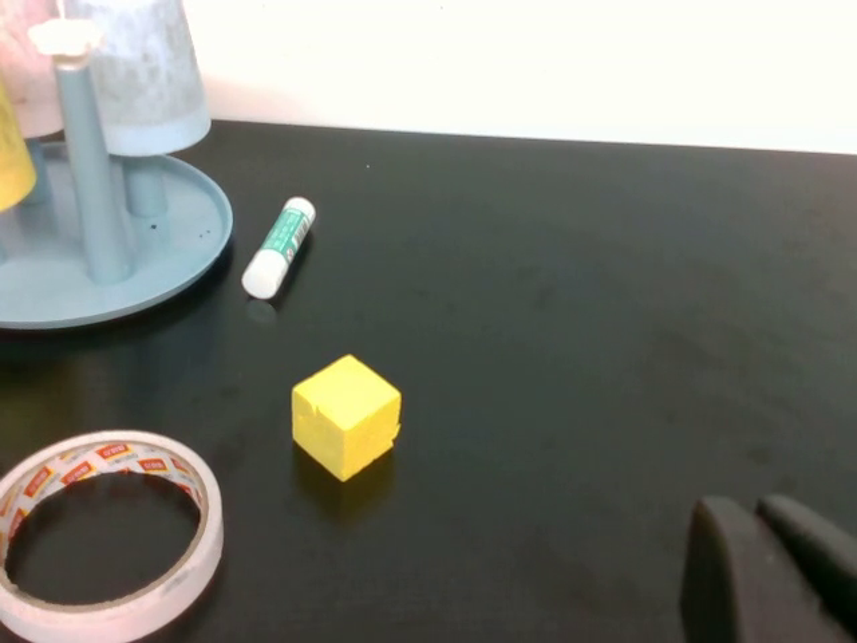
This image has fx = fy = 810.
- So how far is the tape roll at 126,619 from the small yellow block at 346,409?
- 11.4 cm
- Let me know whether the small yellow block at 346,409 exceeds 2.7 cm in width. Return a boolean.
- true
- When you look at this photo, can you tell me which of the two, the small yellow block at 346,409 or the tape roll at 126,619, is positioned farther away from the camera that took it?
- the small yellow block
